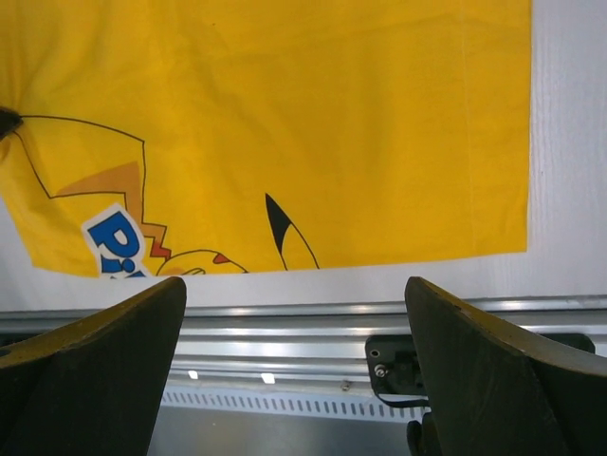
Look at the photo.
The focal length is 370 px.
lens-to-surface at column 61, row 249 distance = 440 mm.
the surface at column 164, row 433 distance from lens = 534 mm.
the surface at column 581, row 334 camera range = 319 mm.
dist the surface at column 523, row 153 to the surface at column 581, row 334 = 173 mm.
the surface at column 536, row 132 depth value = 266 mm.
the surface at column 504, row 371 depth from viewpoint = 78 mm.
